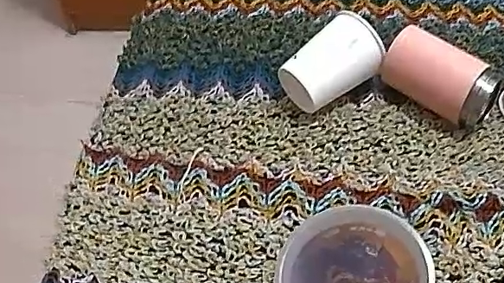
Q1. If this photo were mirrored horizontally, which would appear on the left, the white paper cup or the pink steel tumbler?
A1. The pink steel tumbler

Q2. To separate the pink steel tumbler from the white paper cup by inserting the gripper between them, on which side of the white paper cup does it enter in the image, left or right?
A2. Right

